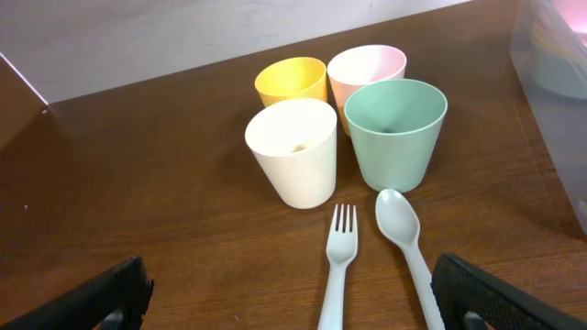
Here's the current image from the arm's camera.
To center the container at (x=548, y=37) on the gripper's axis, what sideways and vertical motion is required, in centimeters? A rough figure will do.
right by 23 centimeters, up by 6 centimeters
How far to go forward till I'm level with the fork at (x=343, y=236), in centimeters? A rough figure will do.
roughly 13 centimeters
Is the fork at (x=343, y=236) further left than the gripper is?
no
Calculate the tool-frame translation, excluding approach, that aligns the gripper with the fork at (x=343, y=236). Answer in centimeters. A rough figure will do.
right by 4 centimeters, down by 9 centimeters
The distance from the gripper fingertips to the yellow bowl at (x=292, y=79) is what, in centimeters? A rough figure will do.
roughly 28 centimeters
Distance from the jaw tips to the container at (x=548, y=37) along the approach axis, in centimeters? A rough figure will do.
roughly 22 centimeters
